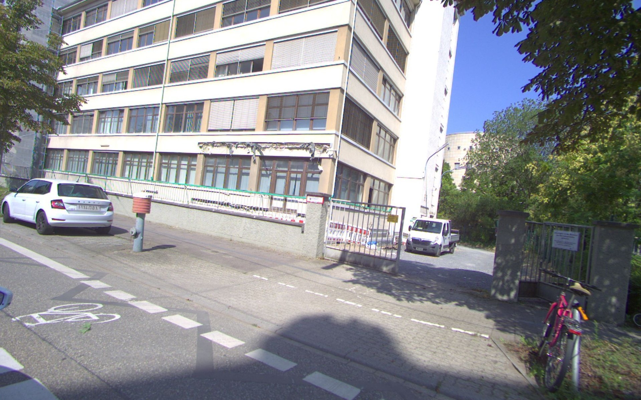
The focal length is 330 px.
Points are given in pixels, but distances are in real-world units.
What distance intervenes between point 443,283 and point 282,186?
15.3 metres

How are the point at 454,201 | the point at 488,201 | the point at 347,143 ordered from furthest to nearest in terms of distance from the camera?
the point at 454,201 → the point at 488,201 → the point at 347,143

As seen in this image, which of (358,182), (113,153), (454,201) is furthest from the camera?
(454,201)

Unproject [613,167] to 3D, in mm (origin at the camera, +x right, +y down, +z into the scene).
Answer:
(7345, -1001, 8292)

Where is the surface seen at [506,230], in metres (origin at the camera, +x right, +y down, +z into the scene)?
(4.07, 0.46, 7.24)

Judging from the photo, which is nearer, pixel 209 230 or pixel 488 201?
pixel 209 230

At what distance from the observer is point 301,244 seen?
1000 cm

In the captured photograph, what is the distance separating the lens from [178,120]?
3403 centimetres

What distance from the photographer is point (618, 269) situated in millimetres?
6295

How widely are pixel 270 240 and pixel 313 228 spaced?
5.50ft

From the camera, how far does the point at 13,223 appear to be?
9962 mm

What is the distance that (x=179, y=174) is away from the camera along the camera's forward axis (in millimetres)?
28173

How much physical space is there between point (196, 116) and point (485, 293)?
85.4 feet

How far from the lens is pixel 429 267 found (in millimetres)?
11911

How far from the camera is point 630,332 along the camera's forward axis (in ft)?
19.4

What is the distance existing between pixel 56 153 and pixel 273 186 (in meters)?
33.9

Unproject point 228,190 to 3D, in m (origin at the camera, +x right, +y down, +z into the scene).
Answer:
(-6.94, -1.32, 24.44)

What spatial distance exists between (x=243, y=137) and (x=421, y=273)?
57.9ft

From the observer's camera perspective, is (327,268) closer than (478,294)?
No

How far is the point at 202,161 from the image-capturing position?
85.8 ft

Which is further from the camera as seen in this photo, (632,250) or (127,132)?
(127,132)

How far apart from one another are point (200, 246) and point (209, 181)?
18.1 metres

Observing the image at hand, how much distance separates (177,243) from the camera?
9686 millimetres
